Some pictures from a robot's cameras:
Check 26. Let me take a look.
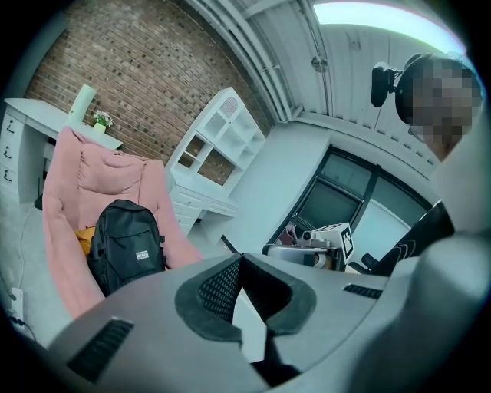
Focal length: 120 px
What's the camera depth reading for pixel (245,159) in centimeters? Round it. 185 cm.
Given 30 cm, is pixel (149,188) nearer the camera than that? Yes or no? No.
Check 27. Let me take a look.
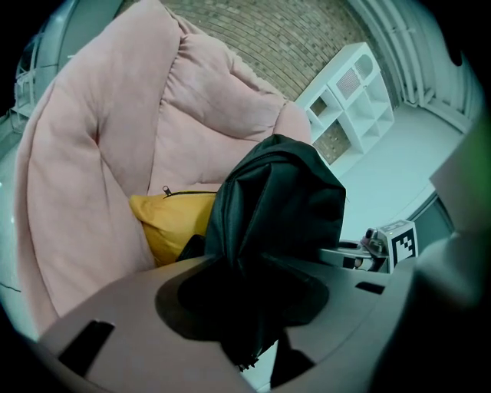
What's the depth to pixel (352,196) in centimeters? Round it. 115 cm.
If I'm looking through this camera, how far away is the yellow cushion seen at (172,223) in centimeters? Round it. 14 cm.
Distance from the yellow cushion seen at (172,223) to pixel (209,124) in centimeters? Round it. 24 cm.
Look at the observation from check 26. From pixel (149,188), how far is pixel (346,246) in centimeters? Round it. 88 cm.
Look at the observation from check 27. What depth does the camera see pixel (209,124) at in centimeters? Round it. 25 cm.
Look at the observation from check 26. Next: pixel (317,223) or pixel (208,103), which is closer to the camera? Pixel (208,103).
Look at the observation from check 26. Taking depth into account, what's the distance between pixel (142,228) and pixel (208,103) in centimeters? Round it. 158 cm.
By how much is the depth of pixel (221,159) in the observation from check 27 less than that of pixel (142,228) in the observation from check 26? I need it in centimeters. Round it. 10 cm.
